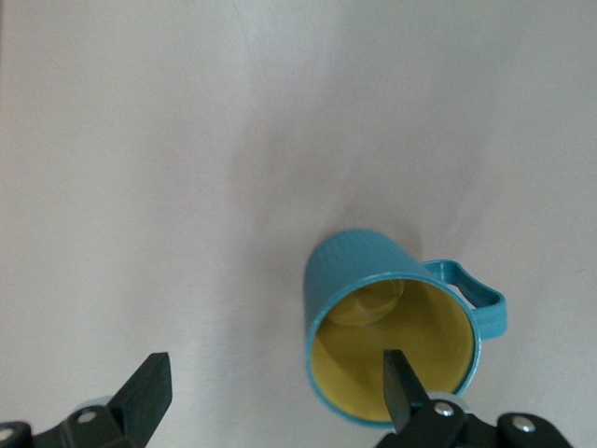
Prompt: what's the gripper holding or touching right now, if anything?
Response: Not holding anything; can't tell if the right finger touches the mug

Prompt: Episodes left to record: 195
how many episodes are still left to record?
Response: 195 episodes

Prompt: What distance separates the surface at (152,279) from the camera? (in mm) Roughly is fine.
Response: 257 mm

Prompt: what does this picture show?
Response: A blue mug with a yellow inside tipped over on a pale surface, with black gripper fingers at the bottom of the frame.

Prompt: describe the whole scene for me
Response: A teal-blue mug with a yellow interior lies on its side on a plain pale surface, opening toward the camera and handle to the right. Two black gripper fingers come in from the bottom edge, the right one overlapping the mug's opening. The rest of the surface is empty apart from soft shadows.

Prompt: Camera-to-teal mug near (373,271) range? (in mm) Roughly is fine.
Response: 175 mm

